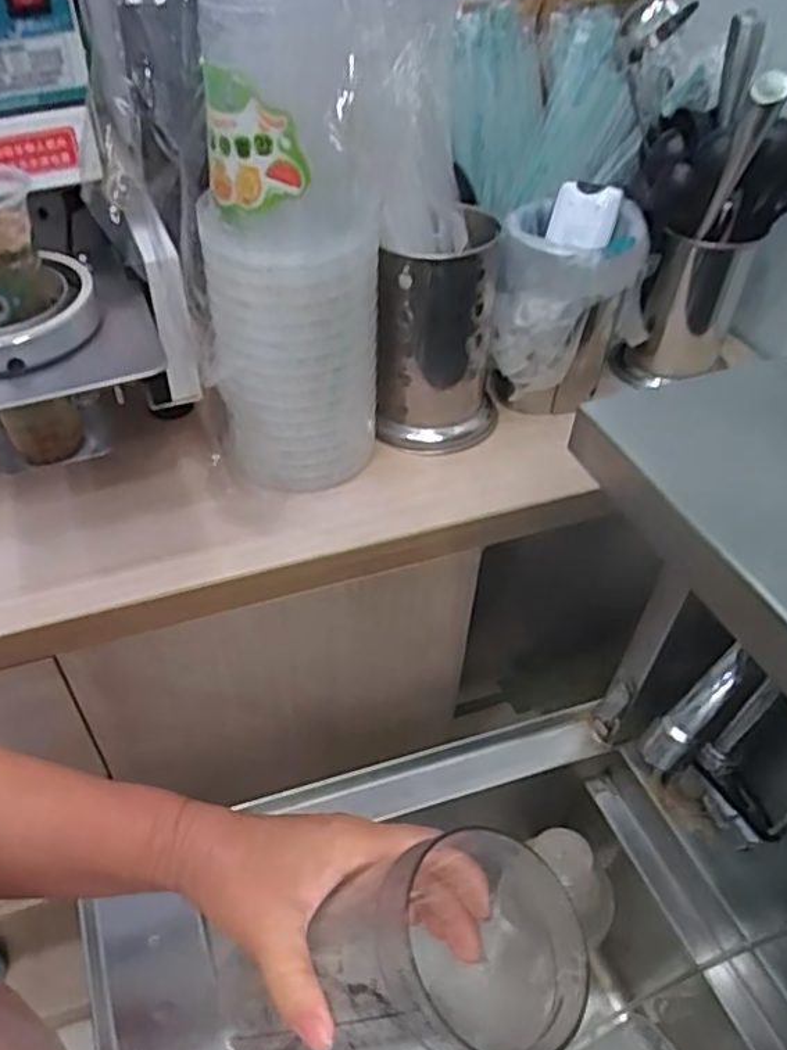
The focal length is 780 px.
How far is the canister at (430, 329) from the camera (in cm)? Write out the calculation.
Opposite edges: (463, 205), (457, 450)
True size ≈ 20.6 cm
Size in pixels = √((463 - 457)² + (450 - 205)²) = 245 px
Depth = focal length · true size / size in pixels = 780 · 20.6 / 245 = 65.6 cm
